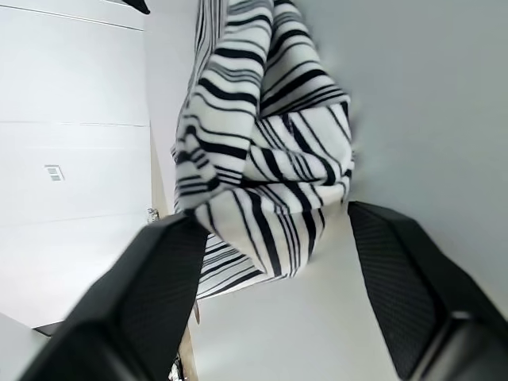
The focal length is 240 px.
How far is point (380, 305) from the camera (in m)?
0.075
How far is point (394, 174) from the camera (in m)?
0.086
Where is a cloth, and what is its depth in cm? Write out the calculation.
Position in the image: (263, 155)
Edge pixels: (174, 150), (350, 140)
Apparent size = sqrt((350 - 174)**2 + (150 - 140)**2) = 176 px
Real size ~ 6.9 cm
Depth = focal length * real size / apparent size = 240 * 6.9 / 176 = 9.4 cm
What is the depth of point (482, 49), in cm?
6.4
